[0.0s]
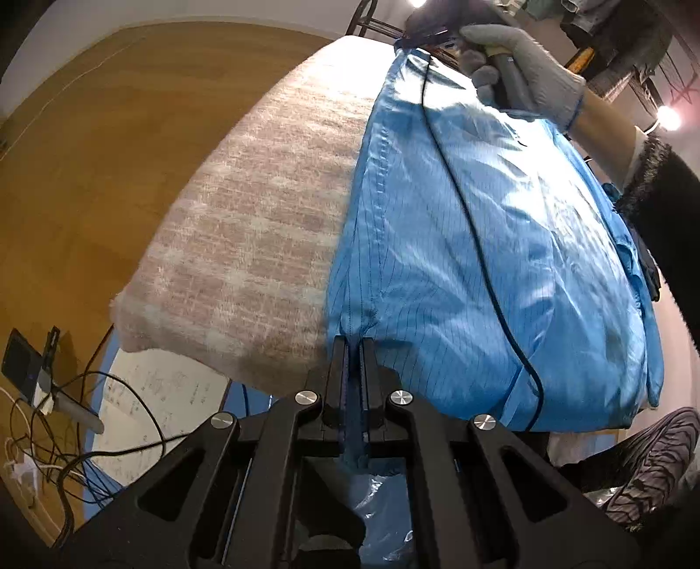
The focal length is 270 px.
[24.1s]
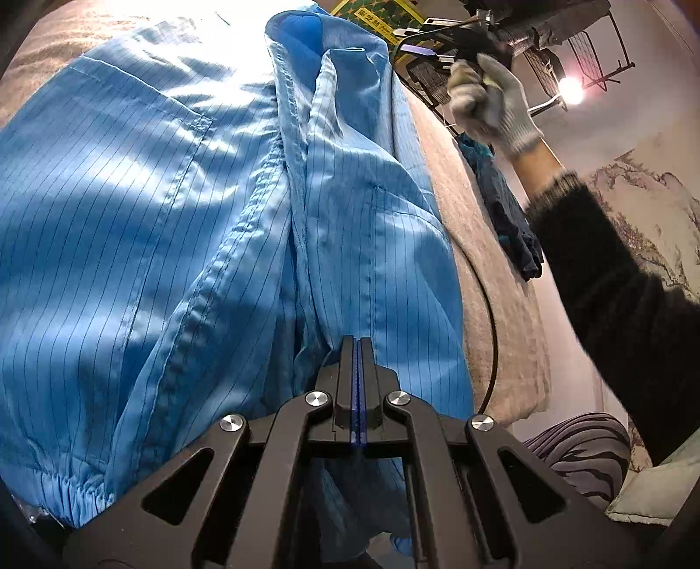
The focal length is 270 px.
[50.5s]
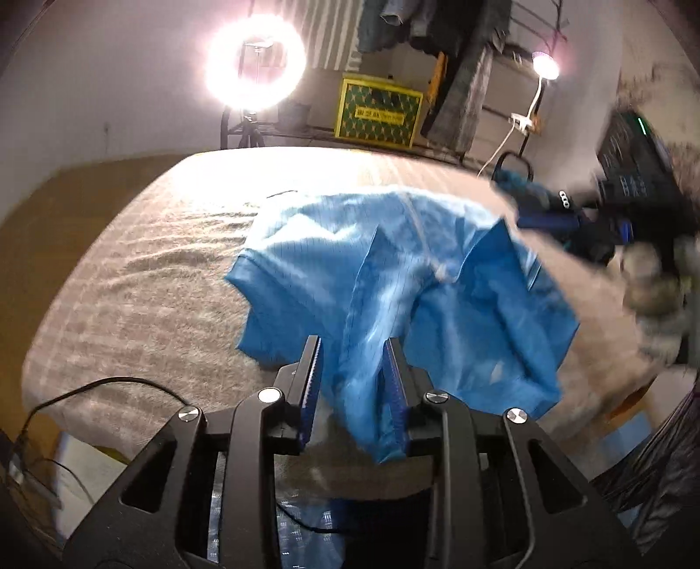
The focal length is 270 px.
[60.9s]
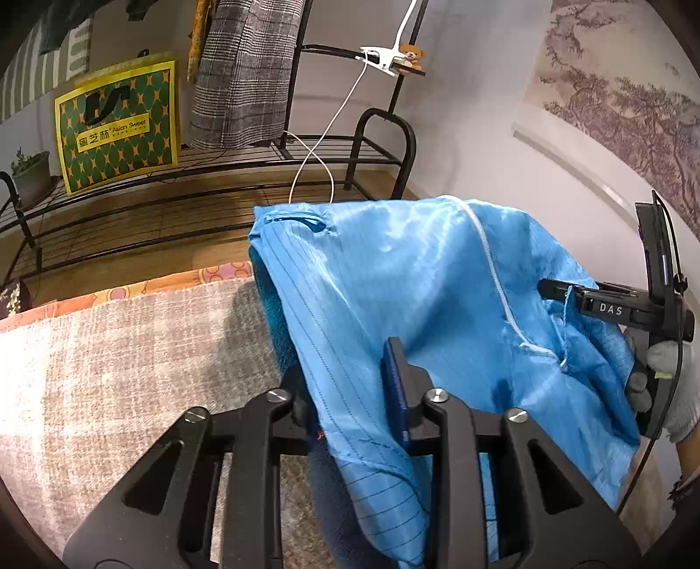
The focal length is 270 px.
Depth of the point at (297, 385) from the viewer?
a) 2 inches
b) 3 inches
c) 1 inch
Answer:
b
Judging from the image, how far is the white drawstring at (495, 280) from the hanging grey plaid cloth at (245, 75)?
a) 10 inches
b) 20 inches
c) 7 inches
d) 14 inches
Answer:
b
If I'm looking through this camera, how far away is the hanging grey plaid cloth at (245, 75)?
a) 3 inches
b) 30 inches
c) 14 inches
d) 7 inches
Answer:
c
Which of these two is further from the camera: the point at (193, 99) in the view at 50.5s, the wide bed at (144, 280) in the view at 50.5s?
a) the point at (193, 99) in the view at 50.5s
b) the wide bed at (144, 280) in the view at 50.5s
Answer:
a
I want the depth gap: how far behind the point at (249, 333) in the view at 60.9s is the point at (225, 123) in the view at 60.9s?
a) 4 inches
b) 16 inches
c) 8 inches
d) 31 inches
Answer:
c
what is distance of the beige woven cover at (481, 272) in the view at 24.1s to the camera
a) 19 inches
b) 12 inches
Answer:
b
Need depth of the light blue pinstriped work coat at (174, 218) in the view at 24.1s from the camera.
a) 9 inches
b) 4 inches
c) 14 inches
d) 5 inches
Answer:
b
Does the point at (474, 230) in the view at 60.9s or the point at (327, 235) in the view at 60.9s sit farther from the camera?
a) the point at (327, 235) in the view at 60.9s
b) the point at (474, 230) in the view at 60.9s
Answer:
b
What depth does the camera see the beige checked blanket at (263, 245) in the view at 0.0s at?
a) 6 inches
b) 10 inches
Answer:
a
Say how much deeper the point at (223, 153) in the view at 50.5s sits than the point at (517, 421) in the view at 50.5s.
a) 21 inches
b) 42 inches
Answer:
a
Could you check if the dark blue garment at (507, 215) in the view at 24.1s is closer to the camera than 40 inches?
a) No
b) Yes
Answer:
b
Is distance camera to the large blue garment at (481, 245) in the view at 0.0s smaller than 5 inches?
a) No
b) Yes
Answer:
a
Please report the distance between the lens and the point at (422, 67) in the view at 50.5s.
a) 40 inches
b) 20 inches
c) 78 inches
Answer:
a
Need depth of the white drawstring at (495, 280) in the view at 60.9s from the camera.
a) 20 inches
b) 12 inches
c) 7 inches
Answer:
c
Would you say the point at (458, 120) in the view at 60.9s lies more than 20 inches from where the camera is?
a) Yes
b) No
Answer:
a
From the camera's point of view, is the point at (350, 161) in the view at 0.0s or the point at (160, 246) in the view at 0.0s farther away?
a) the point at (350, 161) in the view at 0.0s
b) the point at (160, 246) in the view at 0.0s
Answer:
a
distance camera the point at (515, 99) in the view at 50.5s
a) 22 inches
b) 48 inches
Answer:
b
